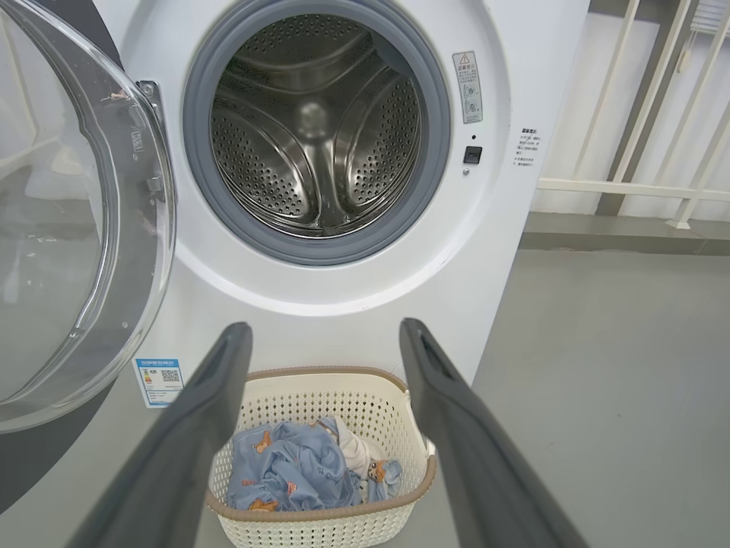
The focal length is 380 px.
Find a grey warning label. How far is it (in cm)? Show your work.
Pixel: (467, 69)
Edges: (463, 51), (475, 122)
Size in pixels = sqrt((475 - 463)**2 + (122 - 51)**2) = 72 px
Physical size ~ 8.1 cm
Depth = focal length * physical size / size in pixels = 380 * 8.1 / 72 = 42.8 cm
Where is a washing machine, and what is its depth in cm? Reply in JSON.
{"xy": [254, 162], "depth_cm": 76.6}
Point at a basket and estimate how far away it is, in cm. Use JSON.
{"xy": [355, 393], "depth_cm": 58.9}
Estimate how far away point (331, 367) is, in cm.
57.8
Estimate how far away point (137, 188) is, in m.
0.33
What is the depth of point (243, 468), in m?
0.49
